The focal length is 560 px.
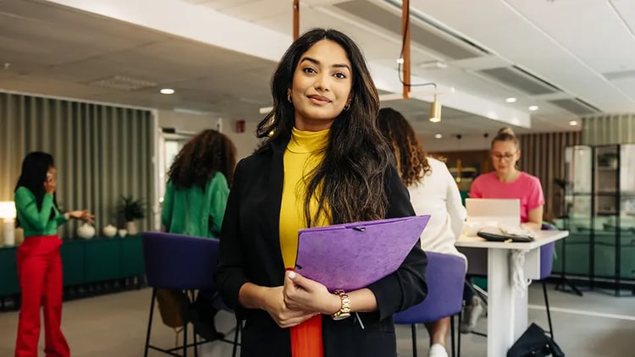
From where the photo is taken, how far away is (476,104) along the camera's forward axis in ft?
26.3

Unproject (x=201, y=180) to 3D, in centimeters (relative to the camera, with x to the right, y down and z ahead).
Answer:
(-66, 1, 319)

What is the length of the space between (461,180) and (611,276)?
235 inches

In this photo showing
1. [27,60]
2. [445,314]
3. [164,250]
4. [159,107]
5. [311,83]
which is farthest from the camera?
[159,107]

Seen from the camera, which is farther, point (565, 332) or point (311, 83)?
point (565, 332)

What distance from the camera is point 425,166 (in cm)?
262

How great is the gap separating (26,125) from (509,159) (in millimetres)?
5145

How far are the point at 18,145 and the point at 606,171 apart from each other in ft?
23.6

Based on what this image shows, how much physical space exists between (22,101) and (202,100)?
6.38 ft

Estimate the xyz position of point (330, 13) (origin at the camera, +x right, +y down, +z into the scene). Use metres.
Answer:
(0.09, -1.18, 4.02)

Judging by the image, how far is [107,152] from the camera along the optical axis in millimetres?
7035

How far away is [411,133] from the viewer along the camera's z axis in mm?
2660

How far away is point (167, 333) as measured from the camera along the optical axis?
4598mm

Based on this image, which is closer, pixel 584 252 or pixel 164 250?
pixel 164 250

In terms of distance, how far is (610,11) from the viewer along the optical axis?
3.97 m

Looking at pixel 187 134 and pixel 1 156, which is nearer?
pixel 1 156

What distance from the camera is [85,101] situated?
675 centimetres

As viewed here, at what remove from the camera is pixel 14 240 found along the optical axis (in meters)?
5.95

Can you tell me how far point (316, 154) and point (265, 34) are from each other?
11.4 ft

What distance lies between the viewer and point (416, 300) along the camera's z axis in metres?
1.21

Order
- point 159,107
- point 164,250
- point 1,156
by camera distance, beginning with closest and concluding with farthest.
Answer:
point 164,250 → point 1,156 → point 159,107

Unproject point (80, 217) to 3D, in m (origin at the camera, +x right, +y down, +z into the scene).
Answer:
(-1.77, 0.29, 4.20)

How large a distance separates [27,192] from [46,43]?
1.11 meters
